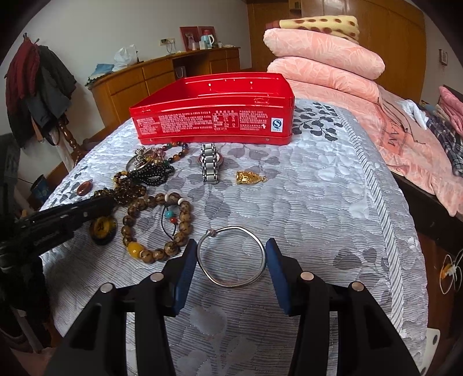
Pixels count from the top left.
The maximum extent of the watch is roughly 0.04 metres.
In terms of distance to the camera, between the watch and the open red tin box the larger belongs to the open red tin box.
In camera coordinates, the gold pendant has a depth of 0.18 metres.
